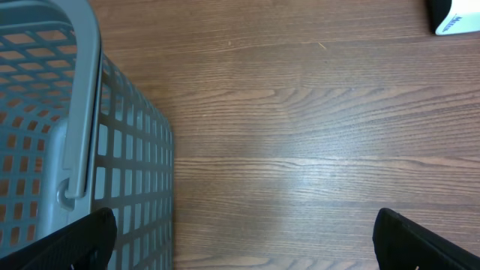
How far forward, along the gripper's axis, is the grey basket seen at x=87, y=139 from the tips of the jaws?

6.9 centimetres

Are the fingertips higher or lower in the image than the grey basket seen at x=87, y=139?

lower

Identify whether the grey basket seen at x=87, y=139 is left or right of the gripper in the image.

left

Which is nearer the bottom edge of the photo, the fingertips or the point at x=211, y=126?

the fingertips

